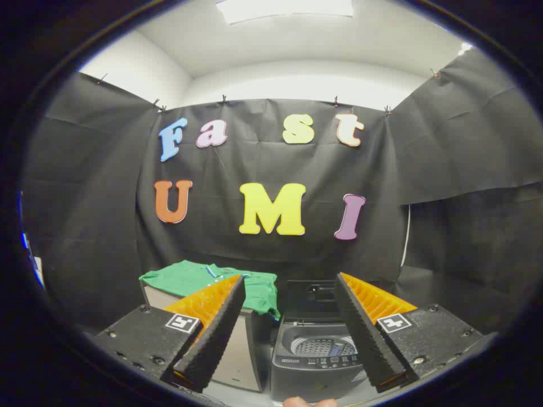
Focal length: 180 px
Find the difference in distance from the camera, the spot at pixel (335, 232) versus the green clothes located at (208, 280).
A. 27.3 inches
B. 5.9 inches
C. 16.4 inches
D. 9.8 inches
C

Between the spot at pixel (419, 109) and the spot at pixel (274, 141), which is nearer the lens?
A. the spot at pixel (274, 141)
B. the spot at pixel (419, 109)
B

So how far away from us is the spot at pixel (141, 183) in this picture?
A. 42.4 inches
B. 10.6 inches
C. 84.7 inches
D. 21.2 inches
A

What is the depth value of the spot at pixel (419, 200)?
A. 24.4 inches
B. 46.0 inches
A

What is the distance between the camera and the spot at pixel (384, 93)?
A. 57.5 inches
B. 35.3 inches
B

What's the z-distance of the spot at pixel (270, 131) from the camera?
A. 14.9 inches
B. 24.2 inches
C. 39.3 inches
C

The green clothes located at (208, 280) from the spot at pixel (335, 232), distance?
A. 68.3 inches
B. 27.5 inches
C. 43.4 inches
B

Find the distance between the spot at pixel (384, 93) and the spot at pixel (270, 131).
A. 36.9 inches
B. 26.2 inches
A

